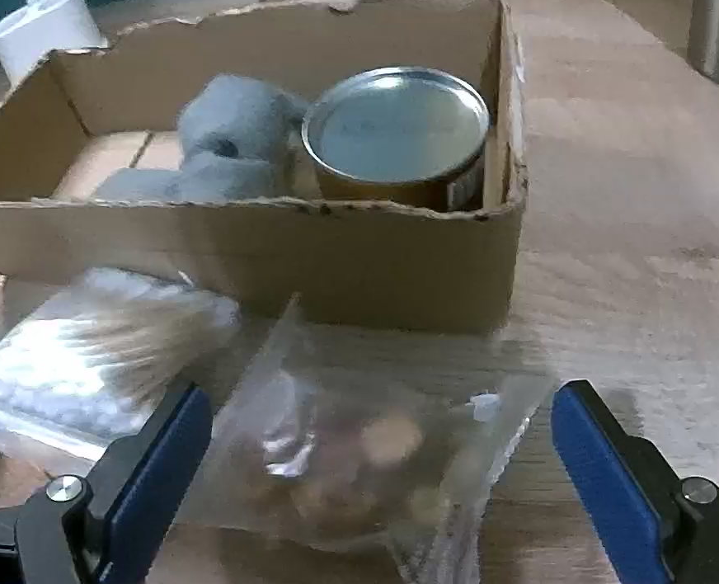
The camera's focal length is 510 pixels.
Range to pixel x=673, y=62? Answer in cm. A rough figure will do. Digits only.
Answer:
24
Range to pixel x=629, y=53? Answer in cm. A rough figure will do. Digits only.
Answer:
26
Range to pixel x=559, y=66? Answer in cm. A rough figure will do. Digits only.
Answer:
26
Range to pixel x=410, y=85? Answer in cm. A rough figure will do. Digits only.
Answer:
15
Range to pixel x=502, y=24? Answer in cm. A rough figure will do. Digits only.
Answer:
18
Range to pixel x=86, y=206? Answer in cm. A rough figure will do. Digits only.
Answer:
14
